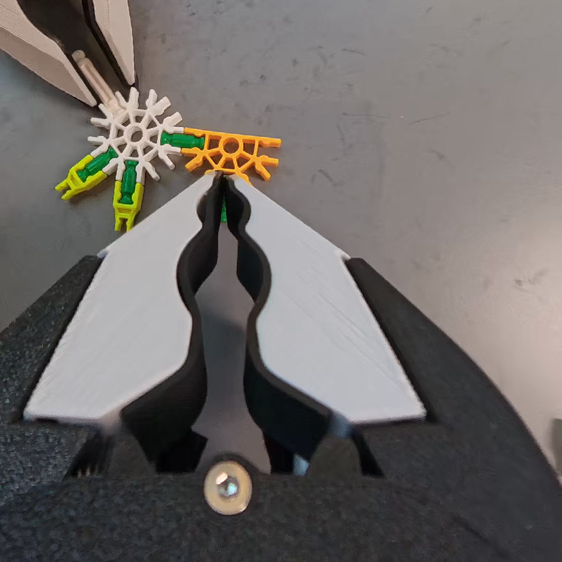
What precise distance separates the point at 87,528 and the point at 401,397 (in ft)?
0.160

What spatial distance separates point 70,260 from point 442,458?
143mm

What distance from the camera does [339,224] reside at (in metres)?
0.162

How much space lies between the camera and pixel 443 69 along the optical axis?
16.1cm

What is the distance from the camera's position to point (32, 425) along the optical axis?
0.062m

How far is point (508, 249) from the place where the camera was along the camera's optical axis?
0.545 feet

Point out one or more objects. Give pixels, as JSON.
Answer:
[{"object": "green peg", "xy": [223, 212]}]

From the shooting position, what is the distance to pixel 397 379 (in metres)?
0.076

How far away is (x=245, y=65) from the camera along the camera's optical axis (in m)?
0.156

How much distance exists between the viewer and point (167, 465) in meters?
0.161

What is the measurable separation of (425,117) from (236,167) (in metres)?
0.076

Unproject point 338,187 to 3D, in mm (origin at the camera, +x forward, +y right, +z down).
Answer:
(161, 21, -38)

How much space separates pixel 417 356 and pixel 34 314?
7.2 centimetres

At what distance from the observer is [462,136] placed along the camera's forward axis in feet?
0.535

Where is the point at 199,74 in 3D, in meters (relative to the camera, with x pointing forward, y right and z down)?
(0.155, -0.033, -0.084)
